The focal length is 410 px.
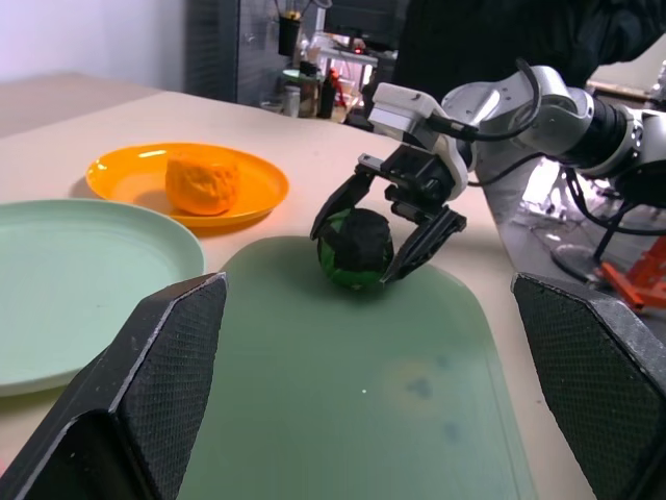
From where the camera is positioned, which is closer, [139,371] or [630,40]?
[139,371]

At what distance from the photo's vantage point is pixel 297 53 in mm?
1369

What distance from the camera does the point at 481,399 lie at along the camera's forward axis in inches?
9.74

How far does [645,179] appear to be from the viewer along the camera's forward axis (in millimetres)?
360

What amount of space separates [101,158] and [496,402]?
1.350 ft

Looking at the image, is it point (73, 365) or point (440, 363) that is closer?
point (73, 365)

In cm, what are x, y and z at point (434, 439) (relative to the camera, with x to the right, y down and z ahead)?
(5.4, 10.0, 21.8)

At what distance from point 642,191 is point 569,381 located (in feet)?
1.26

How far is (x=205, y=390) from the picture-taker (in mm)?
84

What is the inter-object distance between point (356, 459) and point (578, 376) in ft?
0.50

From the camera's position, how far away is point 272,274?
12.69 inches

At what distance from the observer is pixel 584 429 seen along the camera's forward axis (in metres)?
0.07

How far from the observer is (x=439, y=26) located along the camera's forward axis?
2.838 ft

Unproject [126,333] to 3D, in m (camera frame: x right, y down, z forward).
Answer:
(-0.034, 0.014, 0.067)

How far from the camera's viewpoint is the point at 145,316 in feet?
0.23

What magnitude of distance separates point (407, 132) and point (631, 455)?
24.7cm

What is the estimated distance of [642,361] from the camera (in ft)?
0.20

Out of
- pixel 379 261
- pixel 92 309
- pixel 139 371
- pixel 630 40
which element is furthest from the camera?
pixel 630 40

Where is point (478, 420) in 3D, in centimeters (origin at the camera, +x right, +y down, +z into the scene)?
(8.3, 9.7, 23.3)

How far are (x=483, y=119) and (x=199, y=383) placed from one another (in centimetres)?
32.2

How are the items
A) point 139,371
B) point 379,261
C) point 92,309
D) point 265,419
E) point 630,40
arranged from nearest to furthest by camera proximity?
point 139,371
point 265,419
point 92,309
point 379,261
point 630,40

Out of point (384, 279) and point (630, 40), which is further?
point (630, 40)

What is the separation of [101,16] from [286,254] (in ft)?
2.63
